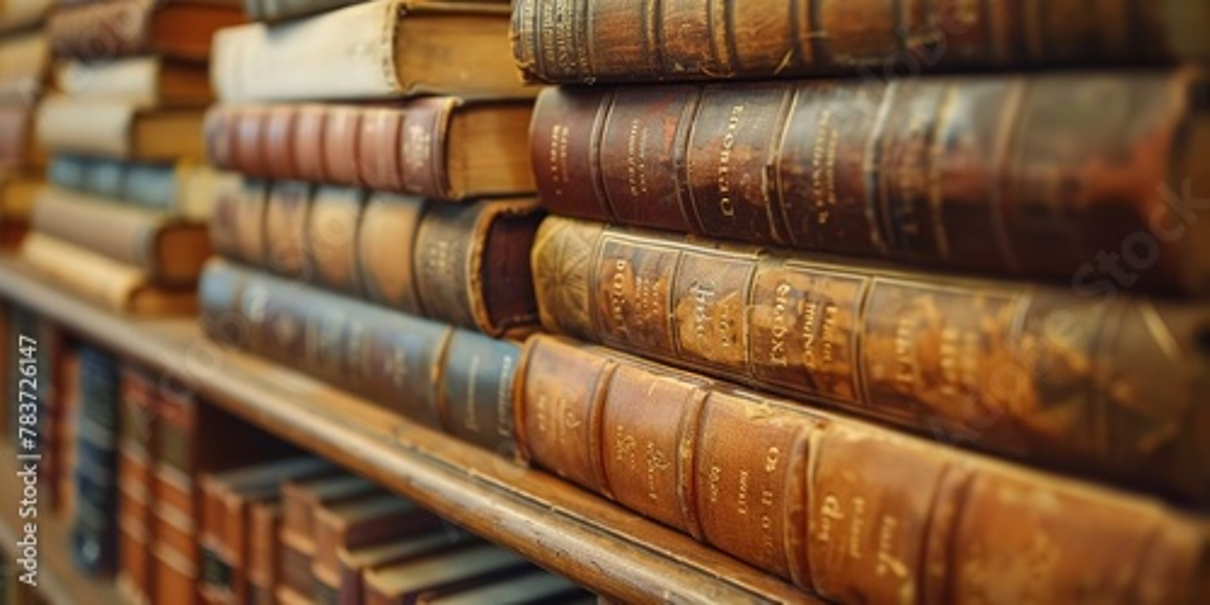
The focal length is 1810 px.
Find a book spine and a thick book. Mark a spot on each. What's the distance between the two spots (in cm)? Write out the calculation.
Book spine: at (369, 352), depth ~ 102.0 cm
Thick book: at (381, 143), depth ~ 97.6 cm
Gap across the image ~ 11.4 cm
Depth gap = 102.0 - 97.6 = 4.4 cm
Distance = sqrt(gap across the image**2 + depth gap**2) = sqrt(11.4**2 + 4.4**2) = 12.2 cm
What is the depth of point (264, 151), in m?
1.103
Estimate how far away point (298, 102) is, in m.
1.086
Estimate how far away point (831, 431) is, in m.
0.755
